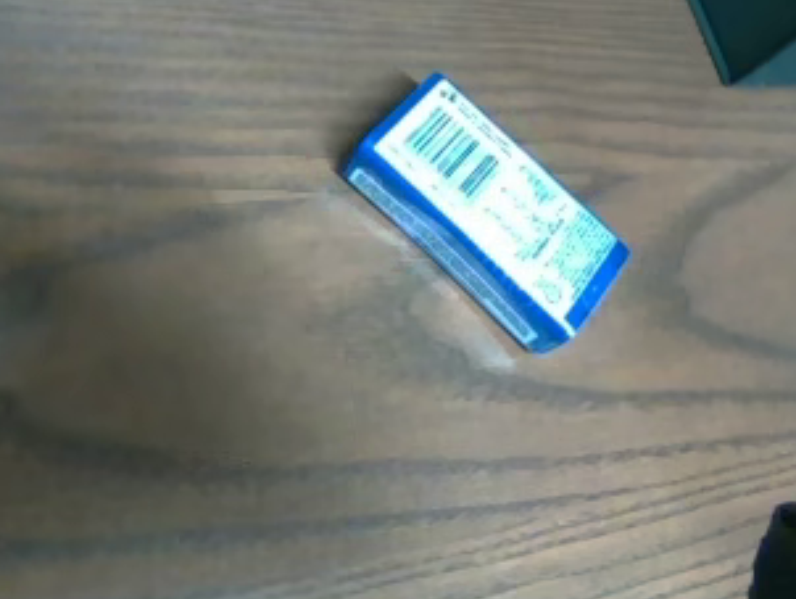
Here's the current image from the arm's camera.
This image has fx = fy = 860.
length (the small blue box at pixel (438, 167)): 76 millimeters.
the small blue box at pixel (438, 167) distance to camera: 230 millimeters.
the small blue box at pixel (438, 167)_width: 39 millimeters.
